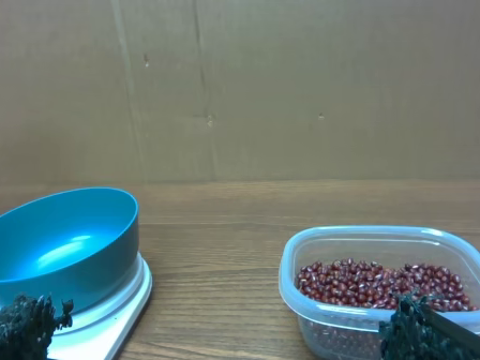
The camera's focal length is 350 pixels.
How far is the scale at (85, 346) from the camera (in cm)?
32.3
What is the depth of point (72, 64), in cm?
62.6
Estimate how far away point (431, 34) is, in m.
0.488
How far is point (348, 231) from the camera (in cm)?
33.2
